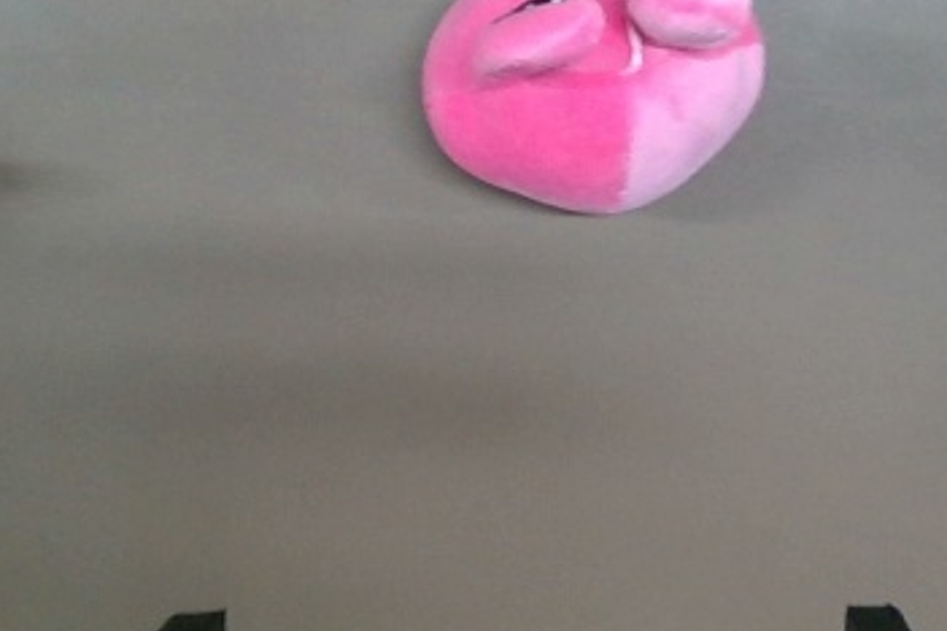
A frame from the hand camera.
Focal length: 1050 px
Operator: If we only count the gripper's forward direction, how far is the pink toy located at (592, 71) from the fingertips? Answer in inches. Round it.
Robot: 14 in.
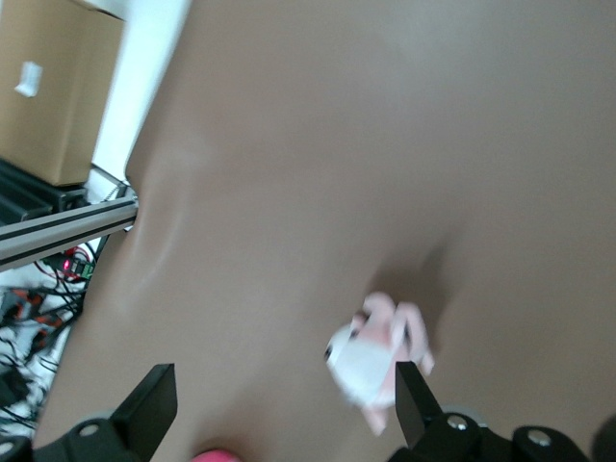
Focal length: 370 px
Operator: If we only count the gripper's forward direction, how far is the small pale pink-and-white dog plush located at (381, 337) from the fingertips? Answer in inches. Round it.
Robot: 12 in.
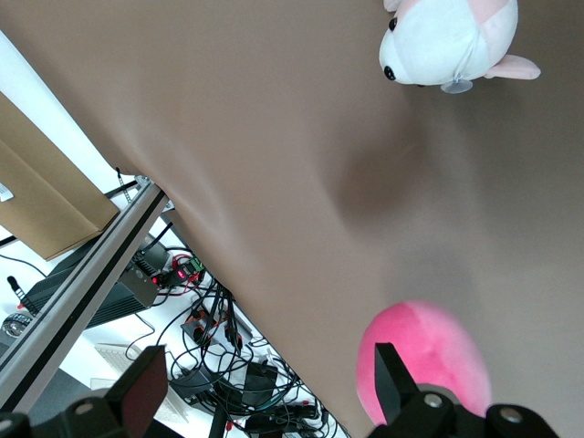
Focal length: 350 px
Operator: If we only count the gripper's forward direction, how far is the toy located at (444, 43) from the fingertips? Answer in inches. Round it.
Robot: 6 in.
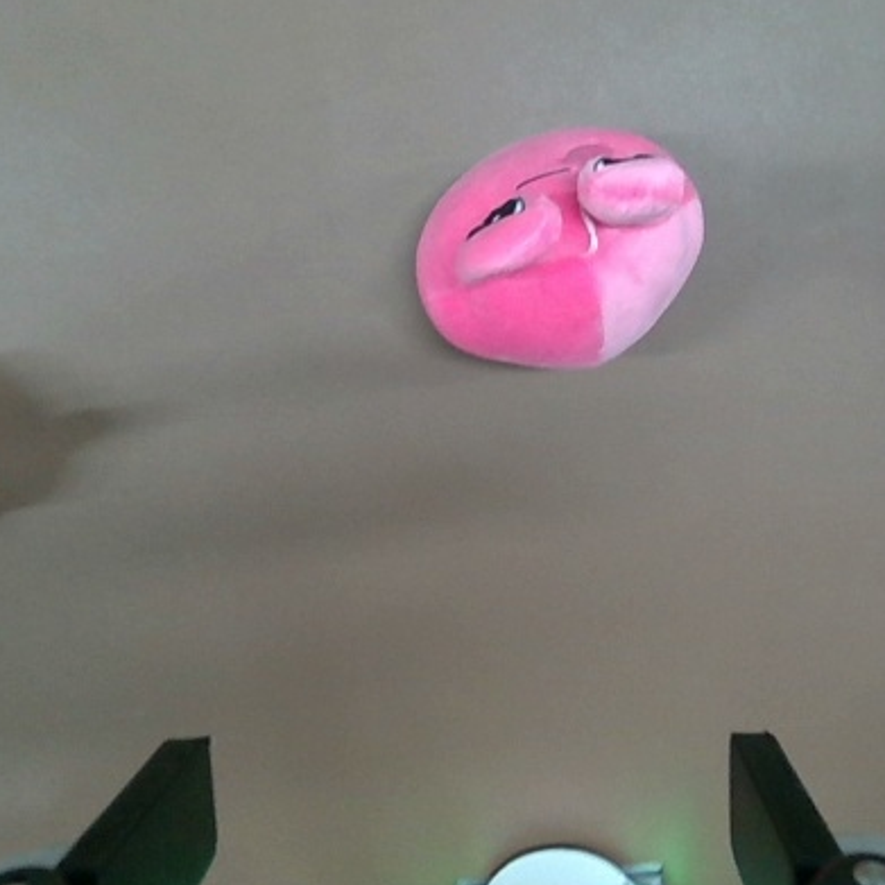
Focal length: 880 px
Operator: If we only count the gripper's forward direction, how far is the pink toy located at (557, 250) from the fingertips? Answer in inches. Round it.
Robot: 14 in.
